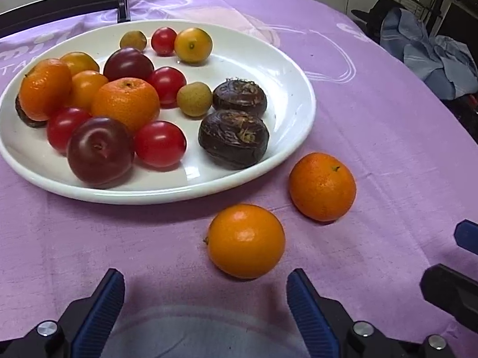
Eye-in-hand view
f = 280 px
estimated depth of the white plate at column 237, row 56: 26 cm
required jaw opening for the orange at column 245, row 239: 4 cm
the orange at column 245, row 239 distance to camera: 12 cm
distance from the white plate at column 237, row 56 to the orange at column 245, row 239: 21 cm
